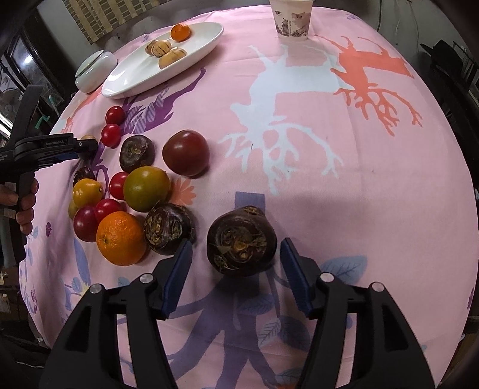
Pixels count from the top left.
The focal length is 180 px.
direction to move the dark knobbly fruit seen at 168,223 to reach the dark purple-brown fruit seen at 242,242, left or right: right
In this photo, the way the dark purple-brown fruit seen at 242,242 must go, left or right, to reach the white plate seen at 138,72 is left.
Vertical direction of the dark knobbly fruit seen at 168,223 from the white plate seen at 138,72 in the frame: down
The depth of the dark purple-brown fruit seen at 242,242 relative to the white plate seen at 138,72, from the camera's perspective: closer.
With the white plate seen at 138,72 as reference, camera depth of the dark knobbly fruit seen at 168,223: closer.
